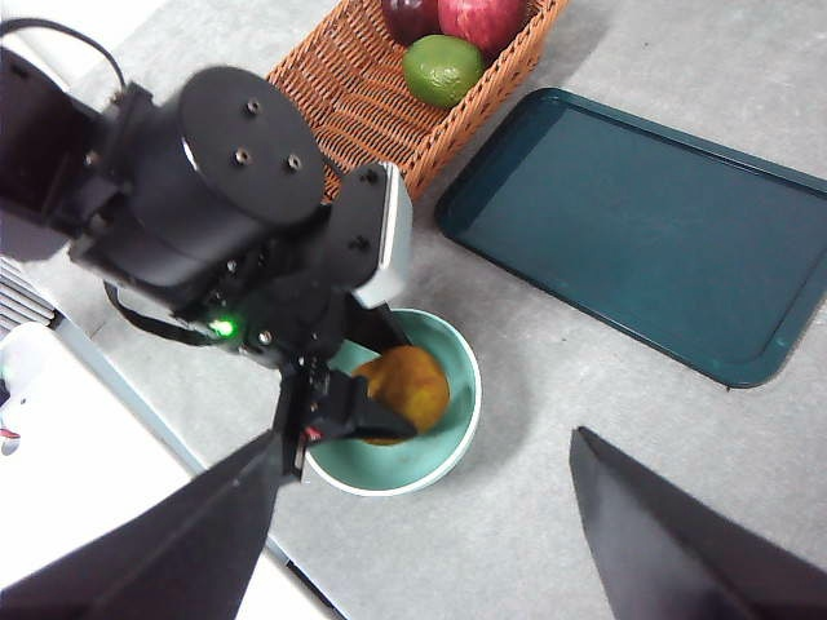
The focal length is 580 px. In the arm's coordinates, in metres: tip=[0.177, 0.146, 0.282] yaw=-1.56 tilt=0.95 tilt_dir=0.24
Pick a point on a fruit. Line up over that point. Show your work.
Fruit: pixel (401, 389)
Going straight down, the gripper lands at: (556, 584)
Error right in the picture: about -0.072 m
Error up in the picture: about 0.098 m
Picture right, in the arm's axes = (cos(yaw), sin(yaw)) = (cos(-1.56), sin(-1.56)) = (0.011, -1.000)
Picture up, in the arm's axes = (-sin(yaw), cos(yaw)) = (1.000, 0.011)
Move = error right * picture right + error up * picture up = -0.072 * (0.011, -1.000) + 0.098 * (1.000, 0.011) = (0.097, 0.073) m
Goal = tip + move = (0.177, 0.146) + (0.097, 0.073) = (0.274, 0.219) m
Length of the move = sqrt(0.097^2 + 0.073^2) = 0.121 m
Lined up to begin with (within 0.02 m)? 0.121 >= 0.02, so no
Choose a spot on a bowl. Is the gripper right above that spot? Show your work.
Bowl: pixel (460, 416)
Going straight down, the gripper lands at: (556, 584)
Error right in the picture: about -0.045 m
Error up in the picture: about 0.091 m
Picture right, in the arm's axes = (cos(yaw), sin(yaw)) = (cos(-1.56), sin(-1.56)) = (0.011, -1.000)
Picture up, in the arm's axes = (-sin(yaw), cos(yaw)) = (1.000, 0.011)
Move = error right * picture right + error up * picture up = -0.045 * (0.011, -1.000) + 0.091 * (1.000, 0.011) = (0.091, 0.046) m
Goal = tip + move = (0.177, 0.146) + (0.091, 0.046) = (0.268, 0.192) m
Length of the move = sqrt(0.091^2 + 0.046^2) = 0.102 m
Lined up (within 0.02 m)? 0.102 >= 0.02, so no
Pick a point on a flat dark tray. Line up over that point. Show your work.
Flat dark tray: pixel (646, 233)
Going straight down, the gripper lands at: (556, 584)
Error right in the picture: about 0.088 m
Error up in the picture: about 0.225 m
Picture right, in the arm's axes = (cos(yaw), sin(yaw)) = (cos(-1.56), sin(-1.56)) = (0.011, -1.000)
Picture up, in the arm's axes = (-sin(yaw), cos(yaw)) = (1.000, 0.011)
Move = error right * picture right + error up * picture up = 0.088 * (0.011, -1.000) + 0.225 * (1.000, 0.011) = (0.226, -0.086) m
Goal = tip + move = (0.177, 0.146) + (0.226, -0.086) = (0.403, 0.060) m
Length of the move = sqrt(0.226^2 + (-0.086)^2) = 0.242 m
Lined up to begin with (within 0.02 m)? 0.242 >= 0.02, so no
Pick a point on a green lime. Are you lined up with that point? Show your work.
Green lime: pixel (445, 69)
Going straight down, the gripper lands at: (556, 584)
Error right in the picture: about -0.041 m
Error up in the picture: about 0.365 m
Picture right, in the arm's axes = (cos(yaw), sin(yaw)) = (cos(-1.56), sin(-1.56)) = (0.011, -1.000)
Picture up, in the arm's axes = (-sin(yaw), cos(yaw)) = (1.000, 0.011)
Move = error right * picture right + error up * picture up = -0.041 * (0.011, -1.000) + 0.365 * (1.000, 0.011) = (0.365, 0.045) m
Goal = tip + move = (0.177, 0.146) + (0.365, 0.045) = (0.542, 0.191) m
Length of the move = sqrt(0.365^2 + 0.045^2) = 0.368 m
Lined up (within 0.02 m)? 0.368 >= 0.02, so no
